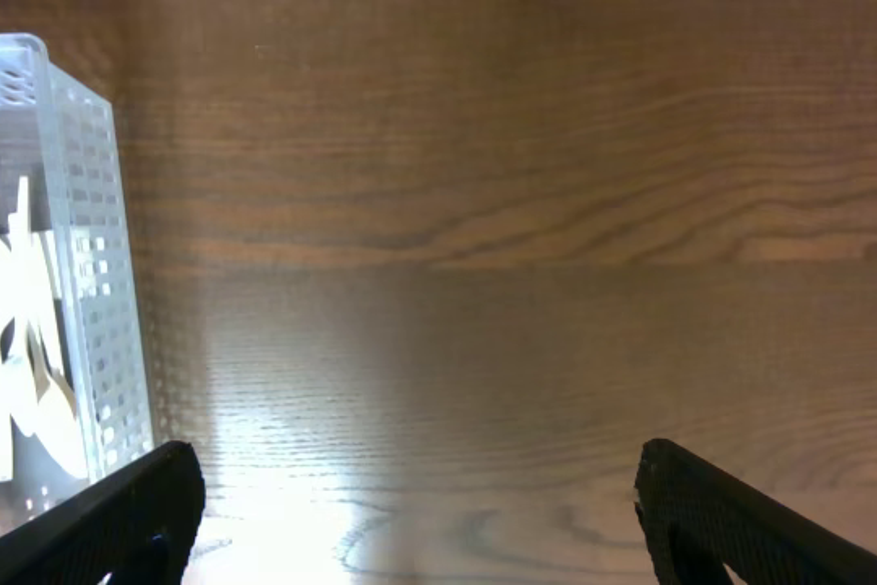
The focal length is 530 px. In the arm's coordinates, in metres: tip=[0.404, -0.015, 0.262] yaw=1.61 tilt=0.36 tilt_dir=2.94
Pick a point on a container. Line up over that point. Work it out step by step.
Container: at (0, 121)
Where the gripper would land: (376, 310)
Error right in the picture ~ -0.240 m
Error up in the picture ~ 0.124 m
Picture right, in the arm's axes = (cos(yaw), sin(yaw)) = (cos(1.61), sin(1.61)) = (-0.039, 0.999)
Picture up, in the arm's axes = (-sin(yaw), cos(yaw)) = (-0.999, -0.039)
Move = error right * picture right + error up * picture up = -0.240 * (-0.039, 0.999) + 0.124 * (-0.999, -0.039) = (-0.115, -0.245) m
Target = tip + move = (0.404, -0.015) + (-0.115, -0.245) = (0.289, -0.260) m
Length of the move = sqrt((-0.115)**2 + (-0.245)**2) = 0.271 m
Lined up already (within 0.02 m)? 0.271 >= 0.02, so no
